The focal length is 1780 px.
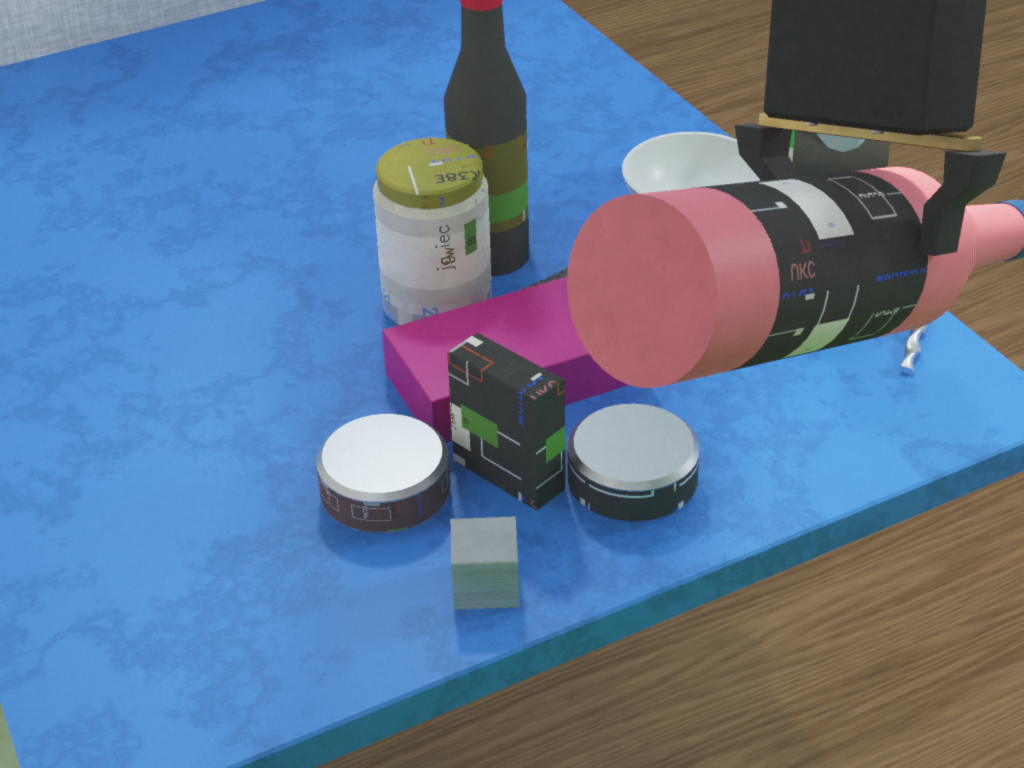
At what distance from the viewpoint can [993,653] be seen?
82.58 inches

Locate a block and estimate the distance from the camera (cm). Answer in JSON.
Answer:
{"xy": [484, 563], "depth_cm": 105.3}

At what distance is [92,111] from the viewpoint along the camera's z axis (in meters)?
1.560

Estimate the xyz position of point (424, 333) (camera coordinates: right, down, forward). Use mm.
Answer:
(-61, -35, 1229)

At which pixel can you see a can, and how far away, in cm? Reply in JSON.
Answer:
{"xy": [633, 463], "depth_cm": 112.5}

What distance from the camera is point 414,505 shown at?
1119mm

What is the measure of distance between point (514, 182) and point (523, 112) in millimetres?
54

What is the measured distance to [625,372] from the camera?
0.703 m

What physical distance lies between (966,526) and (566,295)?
116.9cm

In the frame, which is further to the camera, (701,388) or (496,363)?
(701,388)

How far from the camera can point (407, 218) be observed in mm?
1228

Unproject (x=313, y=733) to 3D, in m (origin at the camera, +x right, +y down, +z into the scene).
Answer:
(-0.112, 0.198, 1.005)

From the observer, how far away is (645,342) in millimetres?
694

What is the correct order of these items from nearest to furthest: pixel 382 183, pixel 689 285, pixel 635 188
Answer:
1. pixel 689 285
2. pixel 382 183
3. pixel 635 188

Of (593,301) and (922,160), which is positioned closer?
(593,301)

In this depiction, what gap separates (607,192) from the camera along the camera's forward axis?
1.438 meters

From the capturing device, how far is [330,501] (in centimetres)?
112.9

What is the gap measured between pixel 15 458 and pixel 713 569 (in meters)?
0.474

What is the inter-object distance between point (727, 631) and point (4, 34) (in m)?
1.081
